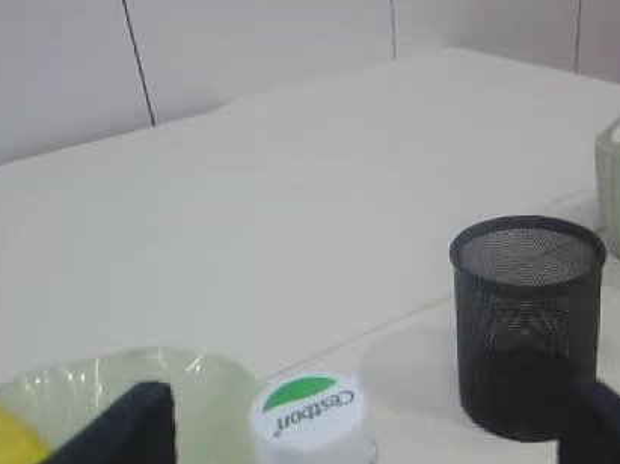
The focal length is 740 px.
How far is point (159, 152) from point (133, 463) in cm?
79.7

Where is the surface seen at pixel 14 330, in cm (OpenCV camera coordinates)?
(-22.0, 7.4, 57.2)

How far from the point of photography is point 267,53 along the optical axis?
1.004 meters

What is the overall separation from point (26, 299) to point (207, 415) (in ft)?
0.870

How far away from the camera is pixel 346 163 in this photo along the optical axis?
783 millimetres

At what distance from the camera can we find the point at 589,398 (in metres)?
0.105

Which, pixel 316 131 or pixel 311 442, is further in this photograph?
pixel 316 131

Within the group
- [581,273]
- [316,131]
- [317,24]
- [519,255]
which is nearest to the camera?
[581,273]

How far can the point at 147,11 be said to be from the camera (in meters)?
0.910

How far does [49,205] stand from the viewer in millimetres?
774

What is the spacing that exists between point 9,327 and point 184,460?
23.6 cm

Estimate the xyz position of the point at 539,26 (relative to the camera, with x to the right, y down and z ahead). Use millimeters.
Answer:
(377, -339, 1208)

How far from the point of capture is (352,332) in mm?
516

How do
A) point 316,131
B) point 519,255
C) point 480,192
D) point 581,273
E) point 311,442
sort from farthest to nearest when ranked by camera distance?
point 316,131 > point 480,192 > point 519,255 > point 581,273 > point 311,442

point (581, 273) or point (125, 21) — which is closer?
point (581, 273)

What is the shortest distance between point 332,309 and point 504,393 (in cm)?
17.5

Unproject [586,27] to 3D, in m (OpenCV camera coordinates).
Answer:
(0.475, -0.352, 1.261)

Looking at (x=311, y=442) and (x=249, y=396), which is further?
(x=249, y=396)

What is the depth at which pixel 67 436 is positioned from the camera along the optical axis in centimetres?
42.7

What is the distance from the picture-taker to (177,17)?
930 mm

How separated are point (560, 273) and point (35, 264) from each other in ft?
1.493

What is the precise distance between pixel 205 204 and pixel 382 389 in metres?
0.338

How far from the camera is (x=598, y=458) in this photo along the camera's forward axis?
0.098 meters
